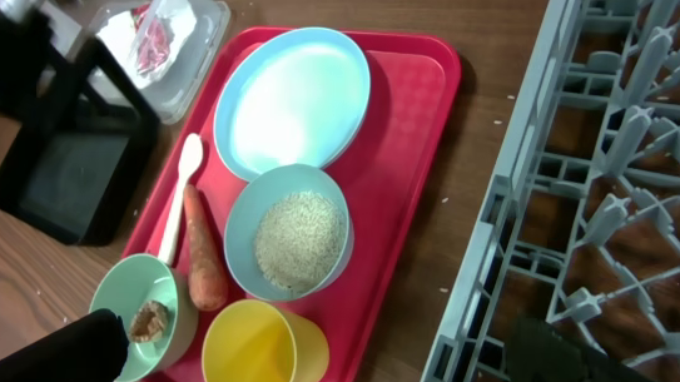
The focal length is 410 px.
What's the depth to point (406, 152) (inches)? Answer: about 14.7 in
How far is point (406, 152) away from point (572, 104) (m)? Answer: about 0.134 m
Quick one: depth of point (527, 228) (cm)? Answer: about 31.3 cm
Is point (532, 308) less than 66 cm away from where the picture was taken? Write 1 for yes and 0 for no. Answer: 1
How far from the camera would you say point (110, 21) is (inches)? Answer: about 23.5 in
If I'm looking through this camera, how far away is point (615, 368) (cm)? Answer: about 7.0 cm
